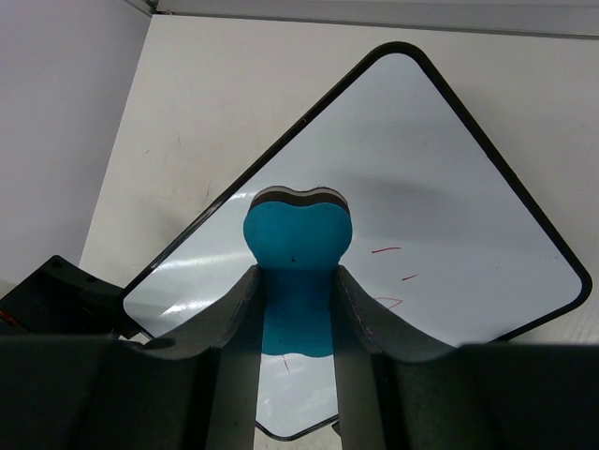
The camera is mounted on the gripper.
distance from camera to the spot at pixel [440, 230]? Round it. The camera is separated from the spot at pixel [440, 230] by 0.24 m.
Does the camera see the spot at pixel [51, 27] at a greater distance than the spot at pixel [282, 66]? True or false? True
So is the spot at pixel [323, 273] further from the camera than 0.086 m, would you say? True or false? True
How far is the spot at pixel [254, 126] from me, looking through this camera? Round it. Along the camera's viewing axis, the spot at pixel [254, 126] is 0.45 m out.
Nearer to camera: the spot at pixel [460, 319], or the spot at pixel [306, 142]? Between the spot at pixel [460, 319] and the spot at pixel [306, 142], the one closer to the camera is the spot at pixel [306, 142].
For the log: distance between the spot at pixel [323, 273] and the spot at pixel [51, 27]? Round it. A string stretched from the spot at pixel [323, 273] to the spot at pixel [51, 27] would measure 0.65 m.
